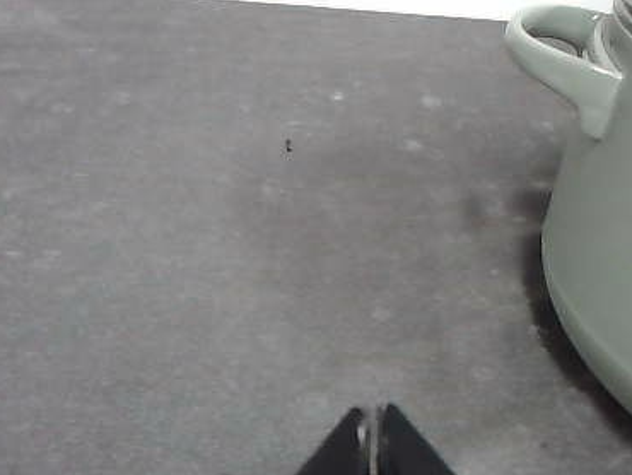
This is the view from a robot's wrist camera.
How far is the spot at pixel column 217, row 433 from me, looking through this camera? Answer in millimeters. It's roughly 279mm from the lens.
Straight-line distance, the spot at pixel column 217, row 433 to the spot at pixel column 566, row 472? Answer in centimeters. Around 12.3cm.
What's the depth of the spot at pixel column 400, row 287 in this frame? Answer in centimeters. Its depth is about 35.5cm.
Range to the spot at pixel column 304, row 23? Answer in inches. Its depth is about 26.7in.
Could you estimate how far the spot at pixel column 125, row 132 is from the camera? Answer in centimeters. Around 47.8cm.
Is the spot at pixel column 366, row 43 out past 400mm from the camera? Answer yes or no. Yes
